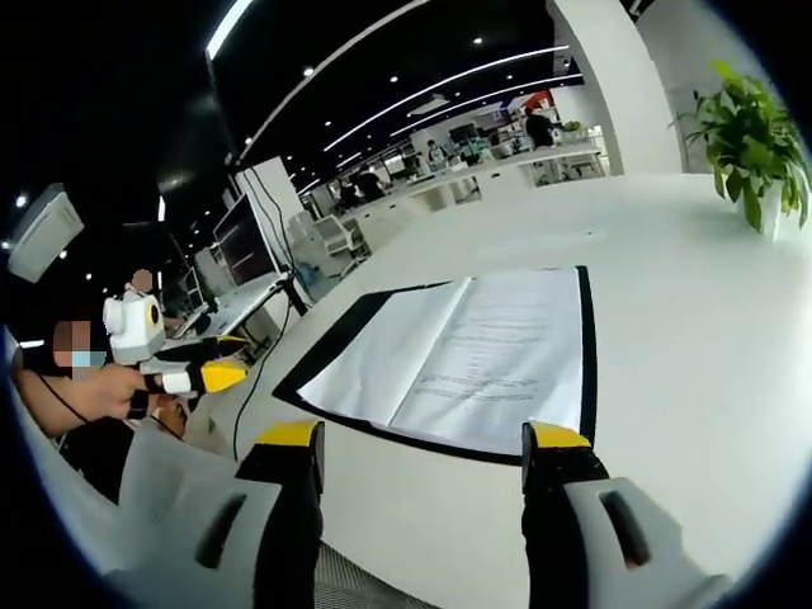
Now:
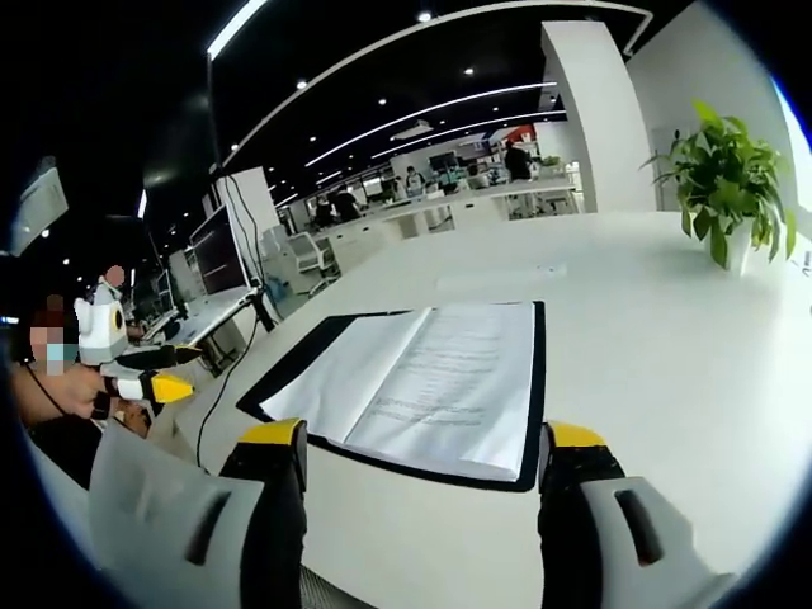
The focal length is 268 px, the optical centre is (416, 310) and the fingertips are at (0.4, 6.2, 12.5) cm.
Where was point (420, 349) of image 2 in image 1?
[463, 321]
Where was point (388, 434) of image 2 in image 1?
[436, 413]
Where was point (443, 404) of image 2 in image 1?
[493, 377]
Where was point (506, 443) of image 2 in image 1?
[563, 417]
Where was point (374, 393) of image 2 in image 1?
[419, 371]
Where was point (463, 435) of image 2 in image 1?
[517, 410]
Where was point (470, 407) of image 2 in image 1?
[521, 380]
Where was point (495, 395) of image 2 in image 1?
[547, 365]
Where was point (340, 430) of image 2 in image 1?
[384, 412]
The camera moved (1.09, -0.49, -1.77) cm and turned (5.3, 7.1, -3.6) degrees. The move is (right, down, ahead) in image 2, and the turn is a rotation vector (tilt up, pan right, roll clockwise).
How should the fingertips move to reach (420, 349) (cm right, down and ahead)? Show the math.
Same point in image 1: (463, 321)
Lens distortion: small
With the camera's turn undone = (463, 321) rotated by (-5.3, -7.1, 3.6) degrees = (428, 348)
Shift in x = 428 - 420 = 8 px, too small to triangulate
Estimated depth: about 38.4 cm
Right of the camera = (x - centre x) * depth / focal length = (420 - 416) * 38.4 / 268 = 0.6 cm
Down from the camera = (y - centre y) * depth / focal length = (349 - 310) * 38.4 / 268 = 5.6 cm
From the fingertips = (right, down, depth) - fingertips = (0.6, 5.6, 38.4) - (0.4, 6.2, 12.5) = (0.2, -0.6, 25.9) cm
If I closed now, would that point be between the fingertips? no
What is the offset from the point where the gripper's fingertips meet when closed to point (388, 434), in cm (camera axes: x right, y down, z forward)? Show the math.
Same point in image 1: (436, 413)
Lens distortion: small
With the camera's turn undone = (436, 413) rotated by (-5.3, -7.1, 3.6) degrees = (395, 443)
Shift in y = 443 - 434 = 9 px, too small to triangulate
Estimated depth: about 25.7 cm
Right of the camera: about -2.9 cm
Down from the camera: about 13.0 cm
From the fingertips = (right, down, depth) - fingertips = (-2.9, 13.0, 25.7) - (0.4, 6.2, 12.5) = (-3.3, 6.8, 13.2) cm
If I closed now, would that point be between the fingertips? no
